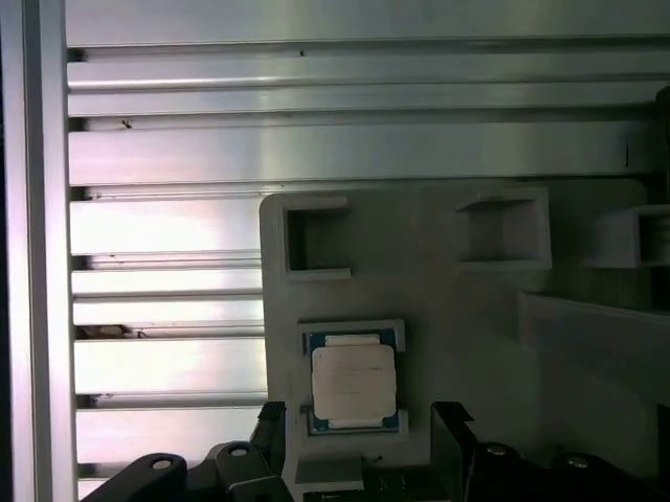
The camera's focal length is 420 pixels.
Need the camera-distance difference: the surface at [408, 210] minus the surface at [466, 420]. Use a full sentence.
Answer: The surface at [408, 210] sits deeper in the scene than the surface at [466, 420], by 9.8 cm.
How far into the scene is the surface at [126, 387], counting from the camera? Use a full sentence.
Answer: From the look of it, the surface at [126, 387] is 23.5 cm from the camera.
The surface at [618, 72] is how far from the camera? Use a full sentence.
Answer: The range from the camera to the surface at [618, 72] is 23.4 cm.
what is distance of the surface at [564, 244] to the camera
Use a full sentence.
Answer: In this image, the depth of the surface at [564, 244] is roughly 22.9 cm.
Can you tell how far the surface at [456, 237] is from the camera? Use a full sentence.
Answer: From the viewpoint of this photo, the surface at [456, 237] is 22.8 cm away.
Could you estimate how far the surface at [303, 312] is from the camera? Use a full sentence.
Answer: The surface at [303, 312] sits 22.7 cm from the camera.
